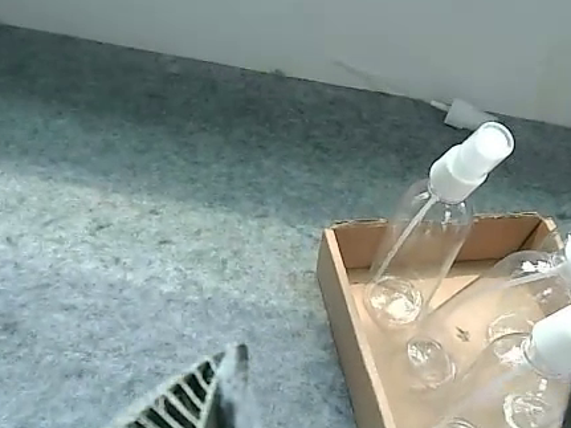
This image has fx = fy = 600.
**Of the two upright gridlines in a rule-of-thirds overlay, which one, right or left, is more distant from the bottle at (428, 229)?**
Left.

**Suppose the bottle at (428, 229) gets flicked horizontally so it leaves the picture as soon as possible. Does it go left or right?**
Right.

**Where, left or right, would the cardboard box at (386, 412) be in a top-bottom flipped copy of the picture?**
Right.

